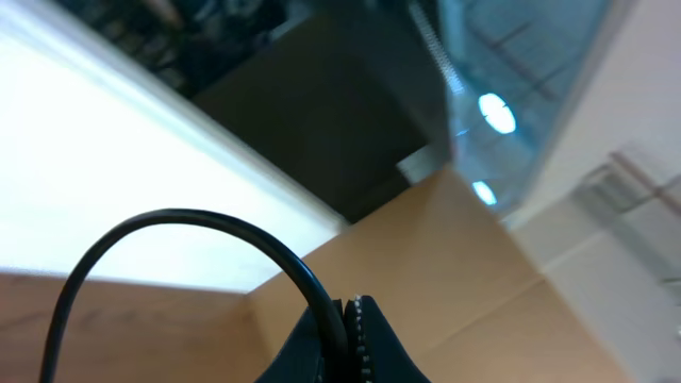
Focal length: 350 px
Q: Work out how far the surface at (94, 343) is from the camera's viewpoint. Measure in centimeters. Tell me briefly.
A: 58.4 centimetres, roughly.
Q: Work out how far the surface at (497, 99) is from the camera's viewpoint. Measure in centimeters. Tell me briefly.
A: 159.7 centimetres, roughly.
Q: Work out how far the surface at (484, 68) is from the camera's viewpoint. Measure in centimeters. Tell me briefly.
A: 140.0 centimetres, roughly.
Q: Work out how far the surface at (192, 151) is from the camera's viewpoint. Measure in centimeters. Tell me briefly.
A: 53.0 centimetres, roughly.
Q: Work out how far the surface at (540, 57) is from the camera's viewpoint. Measure in centimeters. Tell me briefly.
A: 120.5 centimetres, roughly.
